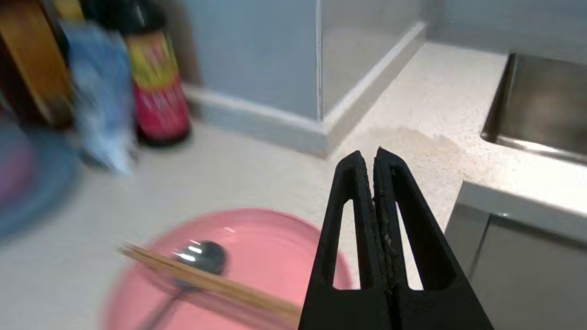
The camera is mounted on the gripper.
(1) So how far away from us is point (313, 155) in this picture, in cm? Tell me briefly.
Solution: 52.8 centimetres or so.
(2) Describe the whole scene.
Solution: A black gripper reaches over a pale kitchen counter, near a pink plate with a dark spoon and chopsticks on it. Blurry bottles and packages stand at the back left, beside a blue dish. Part of a metal sink is set into the counter on the right.
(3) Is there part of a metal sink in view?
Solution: Yes, at the right.
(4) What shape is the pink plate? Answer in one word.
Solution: Round
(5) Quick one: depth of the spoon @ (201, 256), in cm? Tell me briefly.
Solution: That's 38.4 centimetres.
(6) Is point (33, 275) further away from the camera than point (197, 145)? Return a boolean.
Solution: False
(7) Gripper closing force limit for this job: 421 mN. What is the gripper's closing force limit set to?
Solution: 421 mN
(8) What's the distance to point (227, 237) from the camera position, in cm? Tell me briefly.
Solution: I'd estimate 41.4 centimetres.
